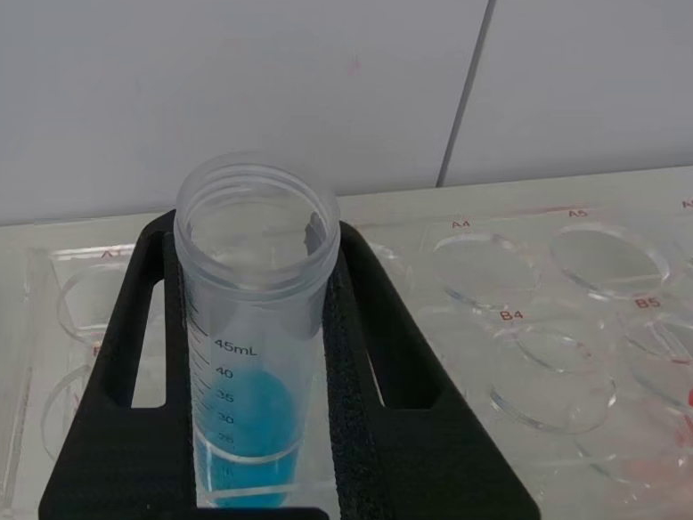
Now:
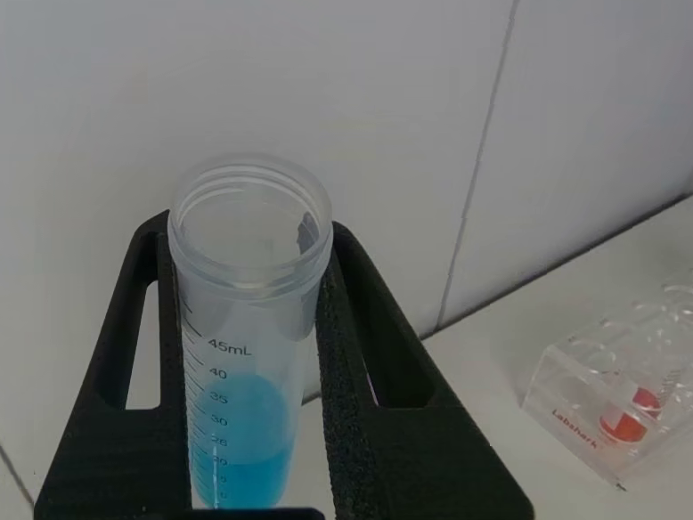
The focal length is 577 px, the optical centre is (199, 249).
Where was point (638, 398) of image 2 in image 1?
out of view
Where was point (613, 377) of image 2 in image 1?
out of view
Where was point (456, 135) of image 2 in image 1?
out of view
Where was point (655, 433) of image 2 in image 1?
out of view
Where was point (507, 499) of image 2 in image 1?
on the gripper
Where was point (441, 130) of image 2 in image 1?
out of view
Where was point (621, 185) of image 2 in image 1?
out of view
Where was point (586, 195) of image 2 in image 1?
out of view
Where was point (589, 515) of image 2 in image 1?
out of view
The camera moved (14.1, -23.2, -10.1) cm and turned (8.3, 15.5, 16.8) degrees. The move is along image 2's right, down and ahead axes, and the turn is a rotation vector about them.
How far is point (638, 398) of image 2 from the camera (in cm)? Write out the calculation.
Same point in image 1: out of view, so can't triangulate
Depth ≈ 38.6 cm
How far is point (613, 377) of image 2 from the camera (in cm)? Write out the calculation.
Same point in image 1: out of view, so can't triangulate
Depth ≈ 39.9 cm
